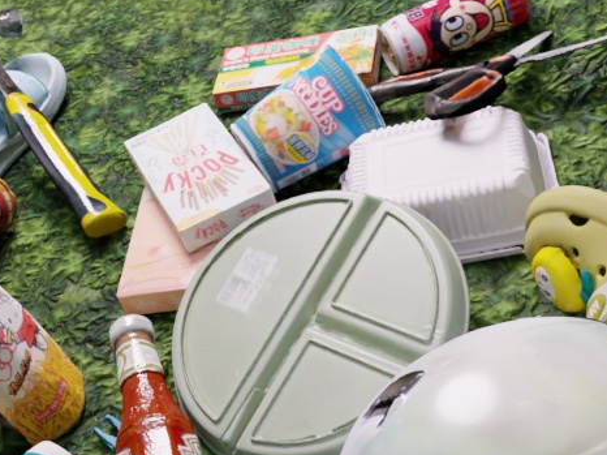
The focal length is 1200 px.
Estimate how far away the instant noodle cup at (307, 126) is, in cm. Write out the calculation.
Endpoints: (258, 167), (363, 83)
True size ~ 11.7 cm
Size in the image = sqrt((363 - 258)**2 + (167 - 83)**2) = 134 px
Distance = focal length * true size / size in the image = 1200 * 11.7 / 134 = 104.8 cm
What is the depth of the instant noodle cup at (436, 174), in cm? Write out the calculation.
Endpoints: (341, 183), (558, 183)
True size ~ 17.1 cm
Size in the image = 558 - 341 = 217 px
Distance = focal length * true size / size in the image = 1200 * 17.1 / 217 = 94.6 cm
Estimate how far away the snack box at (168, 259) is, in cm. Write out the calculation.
Endpoints: (155, 196), (126, 313)
True size ~ 10.2 cm
Size in the image = sqrt((155 - 126)**2 + (313 - 196)**2) = 121 px
Distance = focal length * true size / size in the image = 1200 * 10.2 / 121 = 101.2 cm
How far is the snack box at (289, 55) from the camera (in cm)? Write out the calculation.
Endpoints: (214, 82), (380, 55)
True size ~ 16.1 cm
Size in the image = sqrt((380 - 214)**2 + (82 - 55)**2) = 168 px
Distance = focal length * true size / size in the image = 1200 * 16.1 / 168 = 115.0 cm
